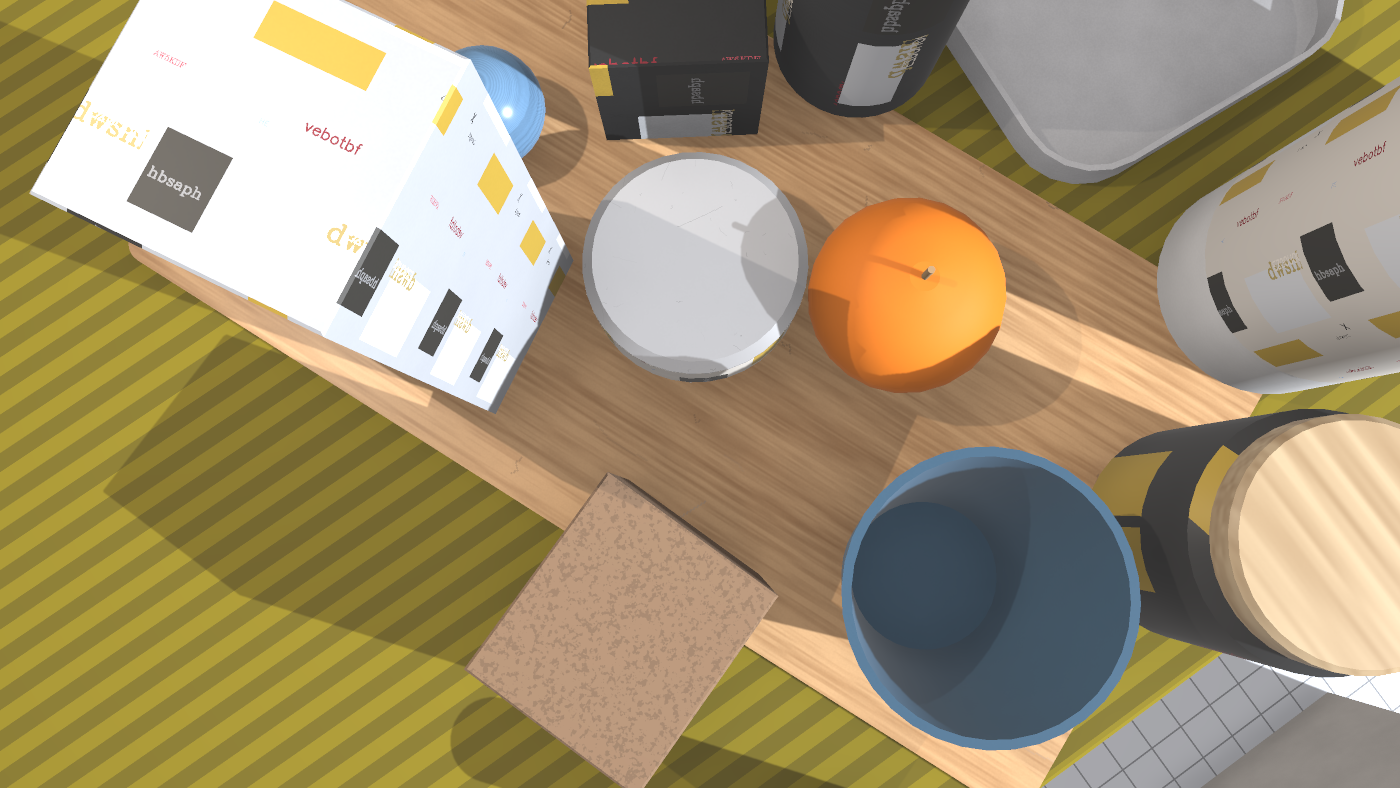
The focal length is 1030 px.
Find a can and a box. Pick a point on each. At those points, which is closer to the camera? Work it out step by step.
Can: at (695, 266), depth ≈ 38.1 cm
Box: at (321, 181), depth ≈ 22.5 cm
Comparison: 22.5 < 38.1
Answer: box
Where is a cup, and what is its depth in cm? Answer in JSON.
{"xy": [990, 598], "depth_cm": 39.9}
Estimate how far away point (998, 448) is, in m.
0.312
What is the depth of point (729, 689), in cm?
40.1
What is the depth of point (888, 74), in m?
0.377
